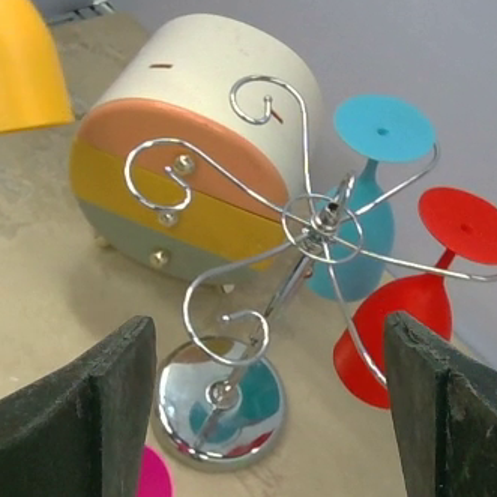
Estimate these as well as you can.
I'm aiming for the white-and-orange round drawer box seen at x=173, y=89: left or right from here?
Left
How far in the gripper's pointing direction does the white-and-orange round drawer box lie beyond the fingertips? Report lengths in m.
0.362 m
